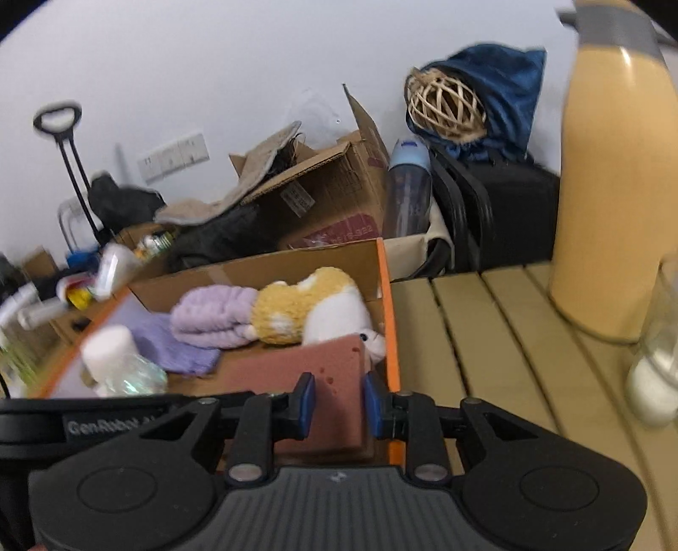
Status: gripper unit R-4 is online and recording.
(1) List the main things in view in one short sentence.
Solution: There is a black gripper, a reddish-brown flat object, an orange-edged box of soft items, a tall tan jug, a glass, a bottle, a cardboard box and a blue bag.
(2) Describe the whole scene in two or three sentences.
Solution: A black gripper with blue-tipped fingers is holding a flat reddish-brown object at an open box with orange edges, which has soft purple and yellow-and-white items inside. The box is on a slatted table beside a tall tan jug and a clear glass. Behind it are a cardboard box, bags, a bottle and assorted clutter against a pale wall.
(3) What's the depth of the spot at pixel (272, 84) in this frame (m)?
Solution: 0.657 m
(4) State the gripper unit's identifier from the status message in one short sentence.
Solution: The gripper unit is R-4.
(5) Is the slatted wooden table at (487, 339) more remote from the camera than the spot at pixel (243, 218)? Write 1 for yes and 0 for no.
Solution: 0
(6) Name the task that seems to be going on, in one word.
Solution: Packing
